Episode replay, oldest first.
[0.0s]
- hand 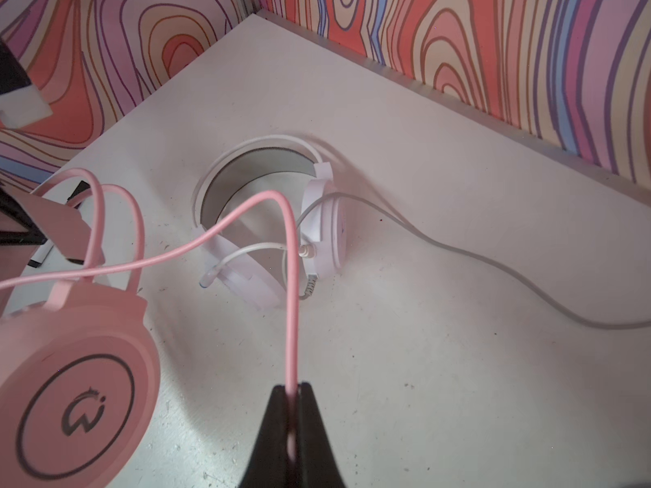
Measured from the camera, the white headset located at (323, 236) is 24.9 cm away.
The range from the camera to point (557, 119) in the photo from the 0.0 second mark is 36.8 cm.
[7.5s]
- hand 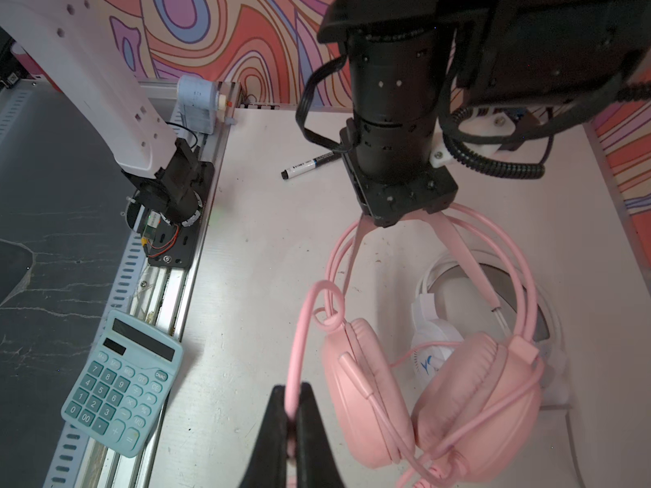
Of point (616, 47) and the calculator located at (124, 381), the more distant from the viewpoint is the calculator located at (124, 381).
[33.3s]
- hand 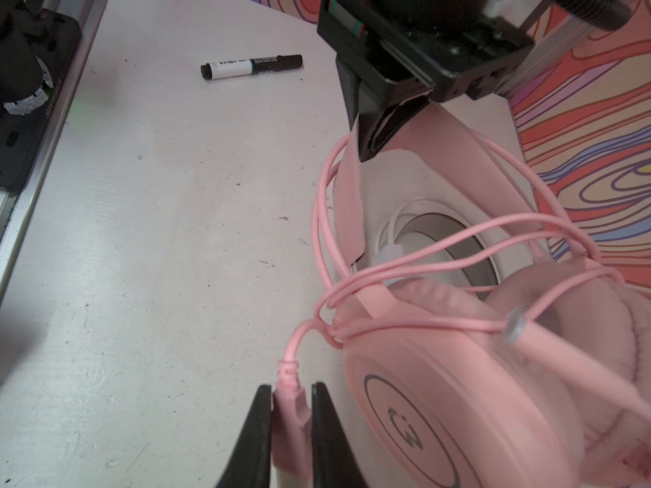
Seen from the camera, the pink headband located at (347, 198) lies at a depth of 17.6 cm.
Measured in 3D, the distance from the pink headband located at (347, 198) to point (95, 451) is 26.3 cm.
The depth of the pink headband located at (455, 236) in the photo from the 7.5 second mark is 27.2 cm.
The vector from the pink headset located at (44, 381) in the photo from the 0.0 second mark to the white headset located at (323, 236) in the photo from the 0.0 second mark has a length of 19.7 cm.
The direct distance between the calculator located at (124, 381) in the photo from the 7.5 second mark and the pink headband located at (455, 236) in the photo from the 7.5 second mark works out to 43.1 cm.
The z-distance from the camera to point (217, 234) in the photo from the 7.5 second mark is 45.5 cm.
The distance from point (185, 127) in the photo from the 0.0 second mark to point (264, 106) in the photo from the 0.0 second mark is 14.4 cm.
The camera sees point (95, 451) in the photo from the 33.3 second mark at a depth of 19.4 cm.
